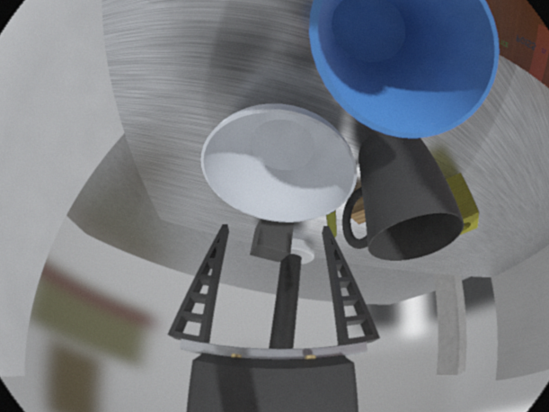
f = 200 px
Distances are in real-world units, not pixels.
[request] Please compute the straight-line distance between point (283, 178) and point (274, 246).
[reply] 10.8 centimetres
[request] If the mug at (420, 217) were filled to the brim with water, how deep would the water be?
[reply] 9.4 centimetres
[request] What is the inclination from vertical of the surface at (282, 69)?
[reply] 90°
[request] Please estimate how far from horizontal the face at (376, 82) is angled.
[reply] 81°
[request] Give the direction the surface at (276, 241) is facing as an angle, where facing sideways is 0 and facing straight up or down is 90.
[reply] 0°
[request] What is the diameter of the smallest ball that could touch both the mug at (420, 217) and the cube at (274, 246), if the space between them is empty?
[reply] 10.7 centimetres
